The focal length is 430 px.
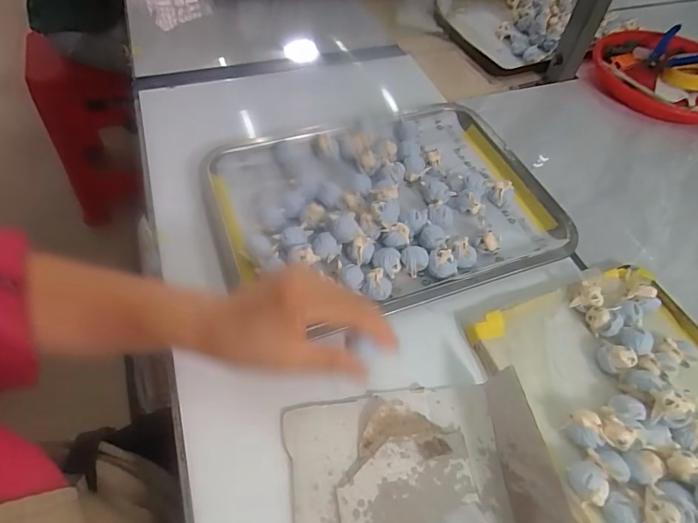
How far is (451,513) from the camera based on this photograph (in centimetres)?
30.1

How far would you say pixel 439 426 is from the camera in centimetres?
33.6

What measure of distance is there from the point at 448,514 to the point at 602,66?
680mm

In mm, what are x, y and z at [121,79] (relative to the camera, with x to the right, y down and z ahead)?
(-630, -503, 1182)

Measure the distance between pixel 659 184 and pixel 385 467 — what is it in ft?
1.548

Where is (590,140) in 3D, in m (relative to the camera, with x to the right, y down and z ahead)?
(0.320, -0.161, 0.565)

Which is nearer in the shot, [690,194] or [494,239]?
[494,239]

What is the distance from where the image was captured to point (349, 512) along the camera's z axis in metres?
0.296

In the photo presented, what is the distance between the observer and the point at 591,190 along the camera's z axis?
51.3 cm

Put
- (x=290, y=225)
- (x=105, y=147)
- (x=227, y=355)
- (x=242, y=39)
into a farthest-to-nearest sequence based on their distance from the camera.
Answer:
(x=105, y=147) → (x=242, y=39) → (x=290, y=225) → (x=227, y=355)

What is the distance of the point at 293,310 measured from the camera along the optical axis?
0.875 ft

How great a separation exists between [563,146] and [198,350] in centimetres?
51.5

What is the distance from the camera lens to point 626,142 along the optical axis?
0.562 meters

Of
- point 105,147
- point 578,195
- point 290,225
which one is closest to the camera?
point 290,225

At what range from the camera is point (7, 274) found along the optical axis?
0.905ft

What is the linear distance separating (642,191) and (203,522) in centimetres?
56.6

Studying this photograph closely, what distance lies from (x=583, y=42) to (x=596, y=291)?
0.450m

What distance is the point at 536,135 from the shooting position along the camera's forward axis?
578 mm

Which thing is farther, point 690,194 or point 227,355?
point 690,194

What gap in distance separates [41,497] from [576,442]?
0.348 metres

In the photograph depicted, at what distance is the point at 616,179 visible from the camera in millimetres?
520

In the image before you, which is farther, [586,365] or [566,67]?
[566,67]

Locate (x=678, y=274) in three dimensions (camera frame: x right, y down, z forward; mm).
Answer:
(347, 14, 449)
